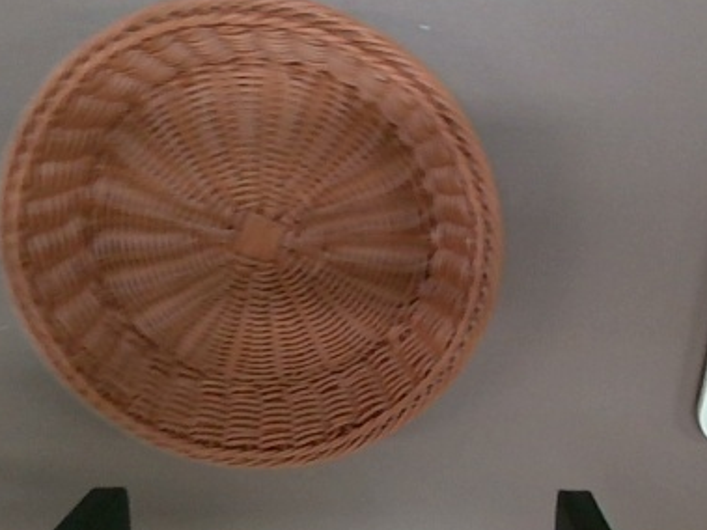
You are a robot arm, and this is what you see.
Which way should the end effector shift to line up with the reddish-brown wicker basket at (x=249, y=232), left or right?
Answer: left
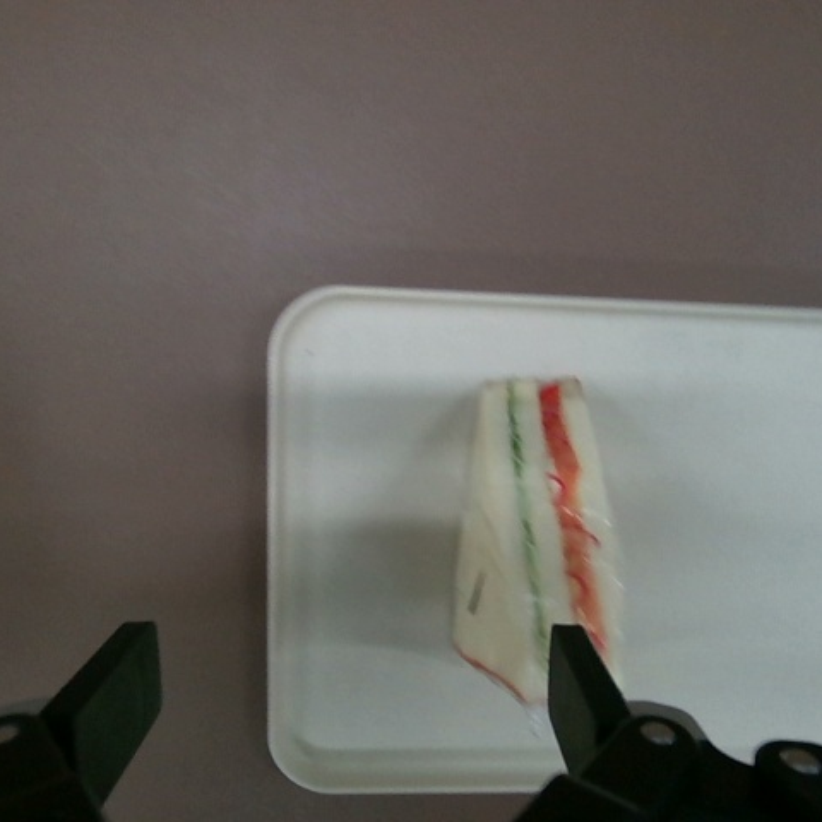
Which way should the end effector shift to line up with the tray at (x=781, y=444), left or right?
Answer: right
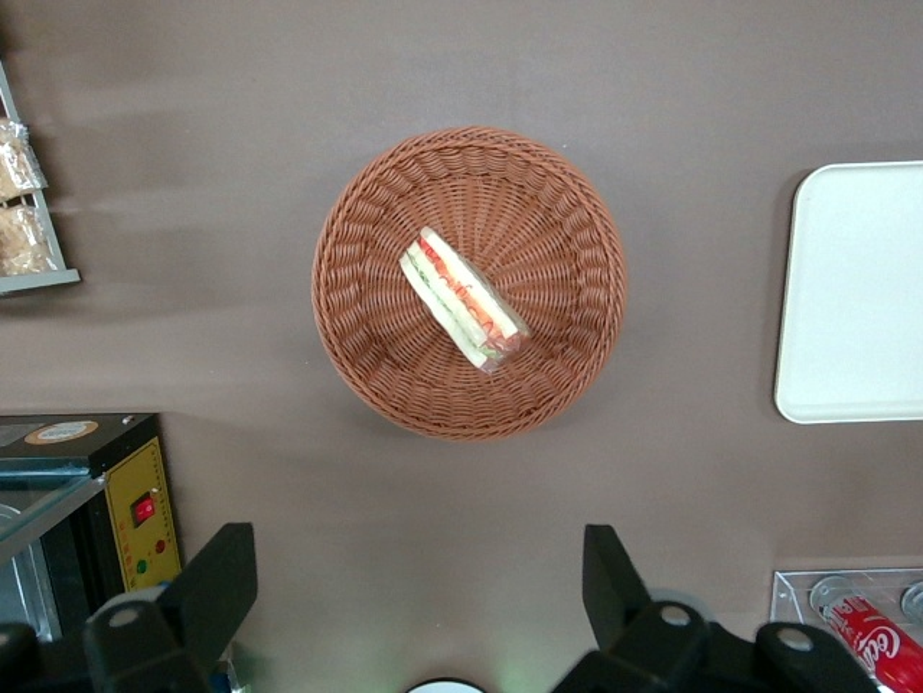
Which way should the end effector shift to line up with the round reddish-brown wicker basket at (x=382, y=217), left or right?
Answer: left
